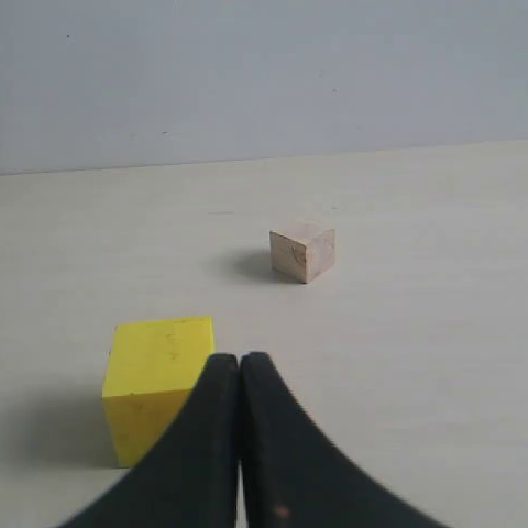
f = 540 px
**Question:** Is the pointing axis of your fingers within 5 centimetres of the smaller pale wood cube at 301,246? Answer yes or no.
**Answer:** No

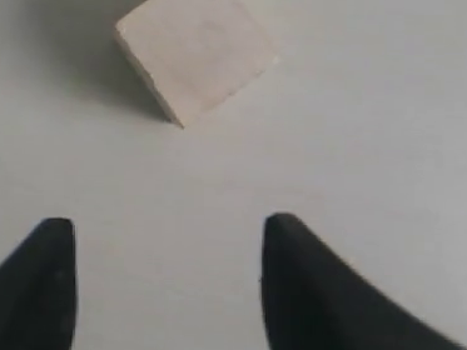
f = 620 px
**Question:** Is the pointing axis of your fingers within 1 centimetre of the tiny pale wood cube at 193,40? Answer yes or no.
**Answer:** No

